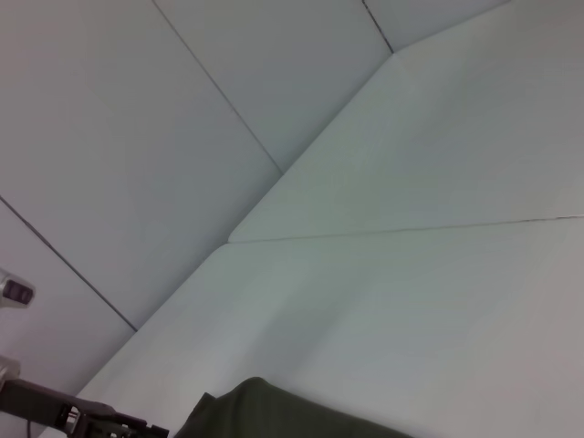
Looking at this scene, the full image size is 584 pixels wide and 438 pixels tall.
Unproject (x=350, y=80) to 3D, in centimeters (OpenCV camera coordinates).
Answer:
(11.2, -29.7, 116.1)

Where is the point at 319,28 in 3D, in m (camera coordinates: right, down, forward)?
(0.045, -0.385, 1.103)

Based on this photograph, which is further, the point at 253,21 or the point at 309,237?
the point at 253,21

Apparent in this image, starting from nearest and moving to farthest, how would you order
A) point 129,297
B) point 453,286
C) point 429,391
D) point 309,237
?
point 429,391, point 453,286, point 309,237, point 129,297

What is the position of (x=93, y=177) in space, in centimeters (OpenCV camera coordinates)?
(-31.0, -6.9, 84.8)

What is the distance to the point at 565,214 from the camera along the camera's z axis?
46.1 cm

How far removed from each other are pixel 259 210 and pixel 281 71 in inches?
11.08

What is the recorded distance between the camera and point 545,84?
0.665 metres

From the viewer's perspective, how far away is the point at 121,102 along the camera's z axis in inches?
34.40

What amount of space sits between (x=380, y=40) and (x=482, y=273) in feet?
2.773

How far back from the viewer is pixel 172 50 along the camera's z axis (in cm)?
92.3

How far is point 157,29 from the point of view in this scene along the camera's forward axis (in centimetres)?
90.7

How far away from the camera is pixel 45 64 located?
80.9cm

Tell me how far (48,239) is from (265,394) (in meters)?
0.475

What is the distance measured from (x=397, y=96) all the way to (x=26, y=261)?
2.163 ft

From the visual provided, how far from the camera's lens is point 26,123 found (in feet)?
2.606

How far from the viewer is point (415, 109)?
0.879 metres

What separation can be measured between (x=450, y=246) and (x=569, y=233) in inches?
4.38

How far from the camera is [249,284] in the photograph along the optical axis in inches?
29.57

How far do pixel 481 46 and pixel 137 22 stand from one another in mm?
557

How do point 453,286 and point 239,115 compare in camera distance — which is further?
point 239,115

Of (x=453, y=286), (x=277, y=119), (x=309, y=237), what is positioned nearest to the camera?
(x=453, y=286)

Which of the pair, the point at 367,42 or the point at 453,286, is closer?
the point at 453,286
